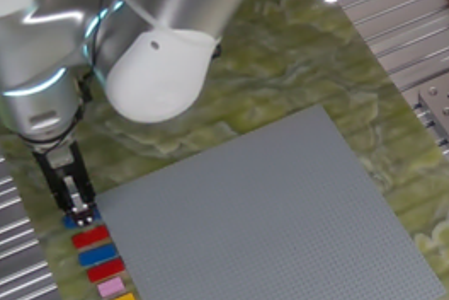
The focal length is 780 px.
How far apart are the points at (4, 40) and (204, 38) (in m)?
0.20
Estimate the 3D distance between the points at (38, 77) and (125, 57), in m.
0.14
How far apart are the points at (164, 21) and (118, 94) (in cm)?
8.9
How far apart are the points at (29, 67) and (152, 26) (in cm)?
16.9
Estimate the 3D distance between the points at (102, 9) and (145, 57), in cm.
8.0
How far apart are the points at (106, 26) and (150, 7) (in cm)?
7.0
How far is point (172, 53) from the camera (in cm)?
74.7
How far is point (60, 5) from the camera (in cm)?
76.3
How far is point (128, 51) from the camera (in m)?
0.75
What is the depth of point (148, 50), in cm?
74.1
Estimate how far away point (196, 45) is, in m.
0.75
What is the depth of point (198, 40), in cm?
74.7
